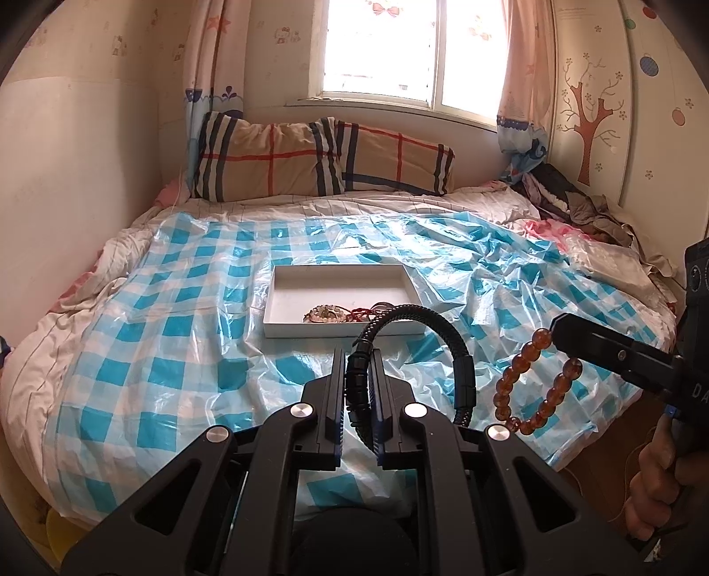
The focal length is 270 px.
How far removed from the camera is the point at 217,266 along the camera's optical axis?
0.626 meters

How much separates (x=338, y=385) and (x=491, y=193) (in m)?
1.460

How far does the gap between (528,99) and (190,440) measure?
6.065 feet

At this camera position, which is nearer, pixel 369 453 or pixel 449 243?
pixel 369 453

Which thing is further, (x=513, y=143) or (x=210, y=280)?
(x=513, y=143)

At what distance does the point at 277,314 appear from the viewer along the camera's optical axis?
50.8 cm

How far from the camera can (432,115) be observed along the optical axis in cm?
117.1

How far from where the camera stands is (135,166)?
80.0cm

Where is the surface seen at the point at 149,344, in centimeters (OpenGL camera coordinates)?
(-35.6, -9.7, -37.4)

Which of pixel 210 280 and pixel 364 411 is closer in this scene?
pixel 364 411

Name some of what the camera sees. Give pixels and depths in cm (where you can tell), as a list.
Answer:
- black braided cord bracelet (428, 320)
- bed (111, 337)
- crinkled blue-and-white checked plastic sheet (186, 310): 46.5 cm
- shallow white rectangular tray (284, 292): 56.5 cm

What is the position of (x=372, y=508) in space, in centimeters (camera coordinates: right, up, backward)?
(2.2, -24.0, -22.6)

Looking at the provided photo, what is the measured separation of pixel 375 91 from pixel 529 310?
1.386 meters

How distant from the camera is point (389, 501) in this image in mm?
227

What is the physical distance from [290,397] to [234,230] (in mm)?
670

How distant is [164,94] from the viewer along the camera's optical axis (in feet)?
2.746

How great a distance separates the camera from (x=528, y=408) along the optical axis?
1.076ft

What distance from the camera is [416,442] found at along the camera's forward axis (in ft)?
0.225
